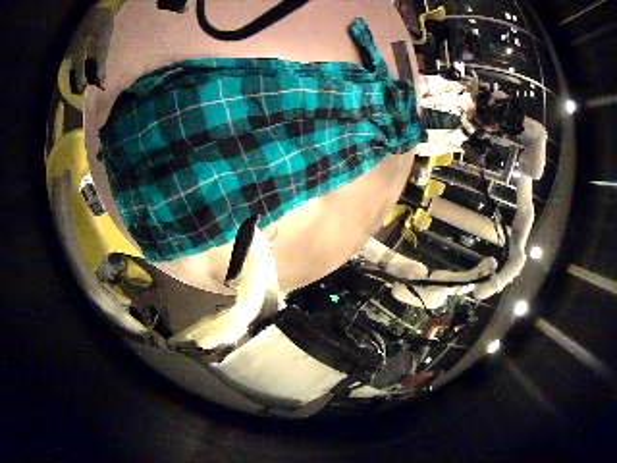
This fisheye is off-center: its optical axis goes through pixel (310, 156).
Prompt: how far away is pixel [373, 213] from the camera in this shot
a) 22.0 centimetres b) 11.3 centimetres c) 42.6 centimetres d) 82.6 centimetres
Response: c

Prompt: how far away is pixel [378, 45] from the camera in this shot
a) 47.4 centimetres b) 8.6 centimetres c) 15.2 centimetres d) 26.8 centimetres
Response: d

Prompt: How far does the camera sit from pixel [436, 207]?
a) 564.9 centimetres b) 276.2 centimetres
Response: b

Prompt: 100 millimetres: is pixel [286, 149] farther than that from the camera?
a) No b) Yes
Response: b

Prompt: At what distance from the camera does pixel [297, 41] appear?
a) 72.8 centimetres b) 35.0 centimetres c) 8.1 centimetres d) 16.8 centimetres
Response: d

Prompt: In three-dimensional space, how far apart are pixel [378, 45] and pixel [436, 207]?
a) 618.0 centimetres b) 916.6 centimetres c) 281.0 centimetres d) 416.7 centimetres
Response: d

